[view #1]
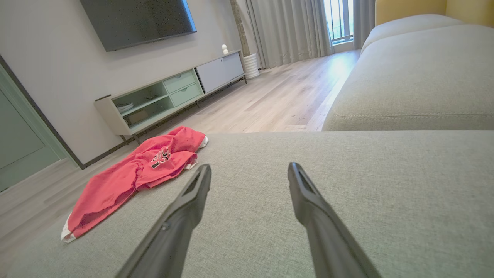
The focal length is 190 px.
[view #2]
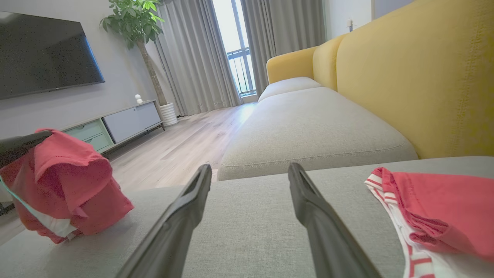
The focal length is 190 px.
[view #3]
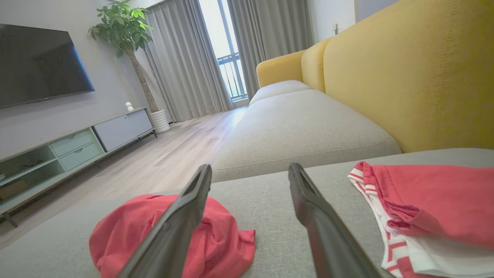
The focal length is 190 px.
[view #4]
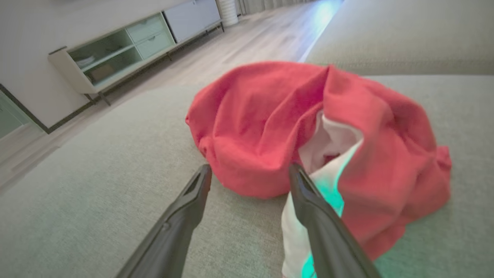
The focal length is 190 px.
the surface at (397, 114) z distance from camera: 0.1 m
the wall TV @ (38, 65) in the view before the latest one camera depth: 1.8 m
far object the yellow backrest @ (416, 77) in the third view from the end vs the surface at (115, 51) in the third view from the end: the surface at (115, 51) in the third view from the end
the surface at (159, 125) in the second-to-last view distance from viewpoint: 3.1 m
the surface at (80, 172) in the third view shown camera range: 2.1 m
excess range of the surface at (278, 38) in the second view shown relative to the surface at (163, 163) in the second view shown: 1.4 m
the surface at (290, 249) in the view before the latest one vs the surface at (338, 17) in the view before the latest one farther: the surface at (338, 17) in the view before the latest one
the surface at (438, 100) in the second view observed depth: 0.4 m
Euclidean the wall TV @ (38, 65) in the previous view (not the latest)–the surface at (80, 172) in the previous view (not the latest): 1.2 m
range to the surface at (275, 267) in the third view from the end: 0.2 m
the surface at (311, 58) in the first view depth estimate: 3.3 m
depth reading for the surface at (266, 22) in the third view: 3.0 m
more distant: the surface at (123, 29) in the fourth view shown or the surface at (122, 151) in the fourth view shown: the surface at (123, 29) in the fourth view shown
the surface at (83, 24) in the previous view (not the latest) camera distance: 2.4 m
